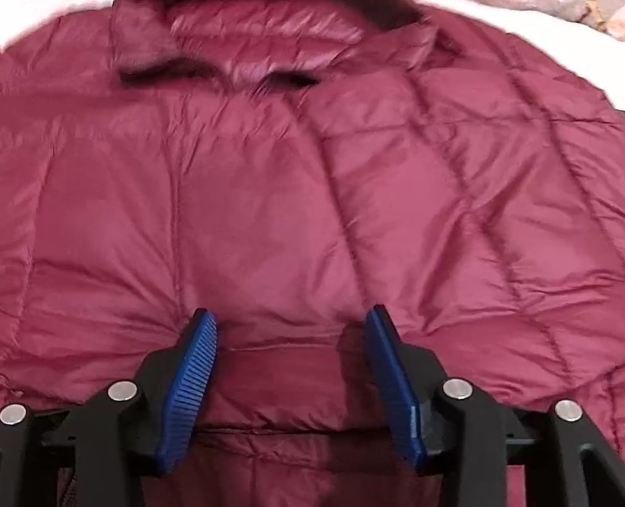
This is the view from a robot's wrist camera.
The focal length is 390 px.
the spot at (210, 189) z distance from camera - 0.160 m
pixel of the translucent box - Not in view
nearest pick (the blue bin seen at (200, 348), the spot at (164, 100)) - Blue bin not found
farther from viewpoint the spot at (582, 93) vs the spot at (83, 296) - The spot at (582, 93)
